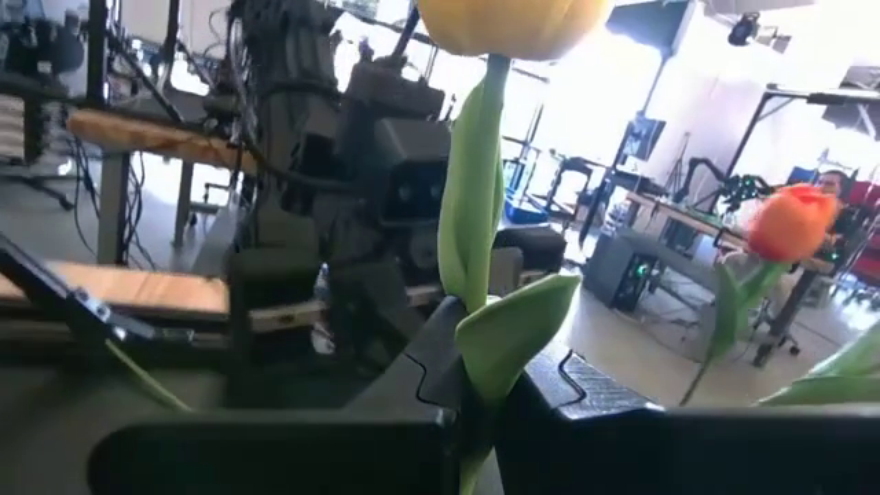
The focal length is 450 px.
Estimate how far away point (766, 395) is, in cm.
266.0
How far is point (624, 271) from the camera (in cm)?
328.1
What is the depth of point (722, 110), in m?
3.681
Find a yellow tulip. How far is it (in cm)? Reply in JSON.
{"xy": [530, 29], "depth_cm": 8.4}
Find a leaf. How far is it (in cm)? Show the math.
Location: (509, 330)
Edge pixels: (486, 305), (541, 348)
Span in pixels = √((541 - 486)² + (348 - 305)²) = 70 px
True span ≈ 1.2 cm
Distance = focal length · true span / span in pixels = 450 · 1.2 / 70 = 7.7 cm
